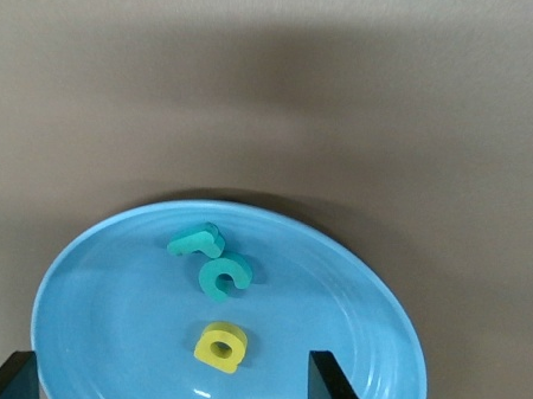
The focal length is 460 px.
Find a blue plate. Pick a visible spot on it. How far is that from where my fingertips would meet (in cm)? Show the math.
Where the fingertips would meet: at (175, 360), depth ≈ 16.4 cm
Blue plate: at (129, 372), depth ≈ 26.0 cm
Forward = object depth - fingertip depth = 26.0 - 16.4 = 9.6 cm
Right of the fingertips ≈ -3.2 cm
Down from the fingertips ≈ 4.3 cm
Distance = √(forward² + right² + down²) = √(9.6² + (-3.2)² + 4.3²) = 11.0 cm
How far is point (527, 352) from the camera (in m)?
0.216
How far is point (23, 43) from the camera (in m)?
0.210
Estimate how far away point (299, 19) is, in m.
0.183
